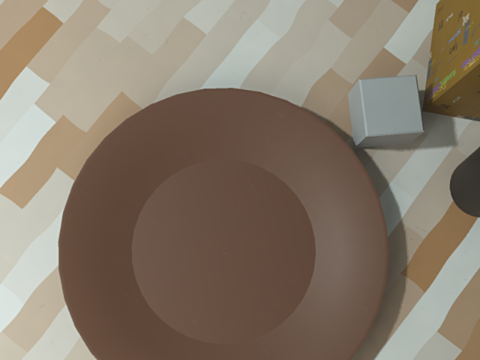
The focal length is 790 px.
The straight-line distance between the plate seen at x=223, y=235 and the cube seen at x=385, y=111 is 156 mm.
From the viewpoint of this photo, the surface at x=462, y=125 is 641 mm away.
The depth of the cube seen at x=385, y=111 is 592 mm.
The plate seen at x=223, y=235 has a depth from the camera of 609 mm.
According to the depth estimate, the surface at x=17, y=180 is 610 mm from the camera.
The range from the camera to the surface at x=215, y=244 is 608 mm.
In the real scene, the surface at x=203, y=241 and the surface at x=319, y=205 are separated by 94 mm, point to point.
